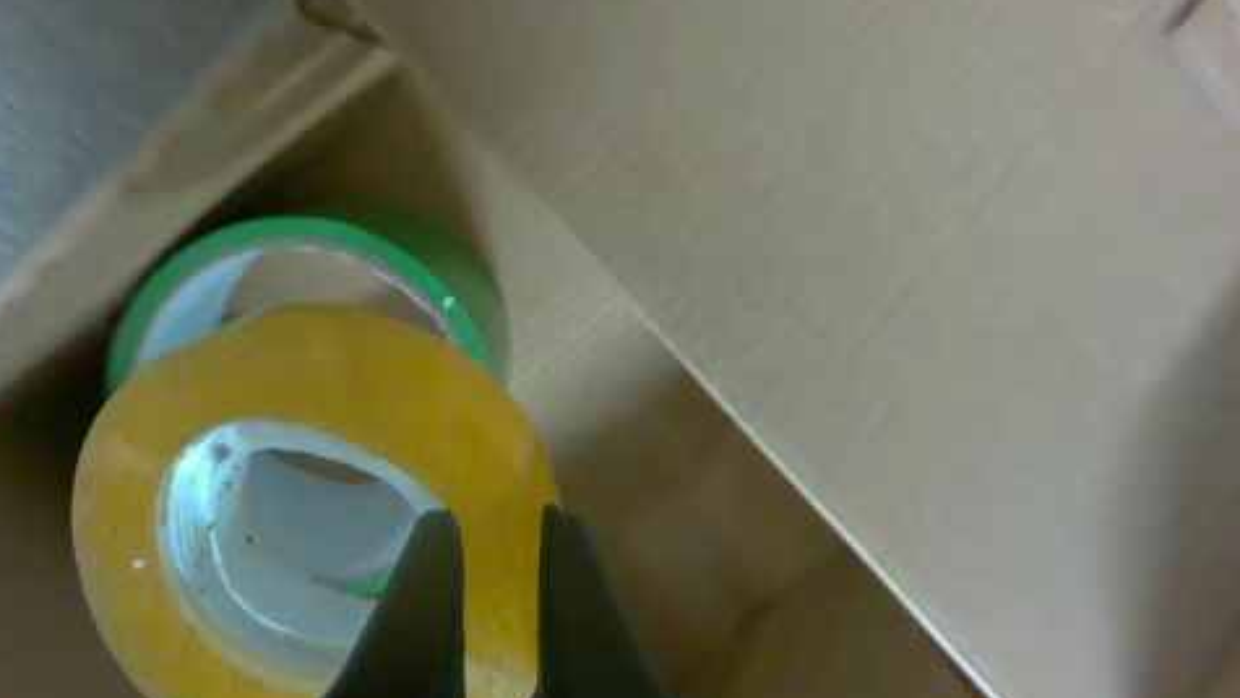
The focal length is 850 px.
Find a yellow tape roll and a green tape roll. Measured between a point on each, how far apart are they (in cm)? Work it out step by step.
Yellow tape roll: pixel (233, 535), depth ≈ 11.5 cm
Green tape roll: pixel (360, 253), depth ≈ 18.3 cm
Offset in the image plane ≈ 3.8 cm
Depth offset = 18.3 - 11.5 = 6.8 cm
Total distance = sqrt(offset in the image plane^2 + depth offset^2) = sqrt(3.8^2 + 6.8^2) = 7.8 cm
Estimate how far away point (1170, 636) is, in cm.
14.5
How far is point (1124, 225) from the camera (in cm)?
15.2
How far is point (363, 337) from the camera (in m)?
0.10
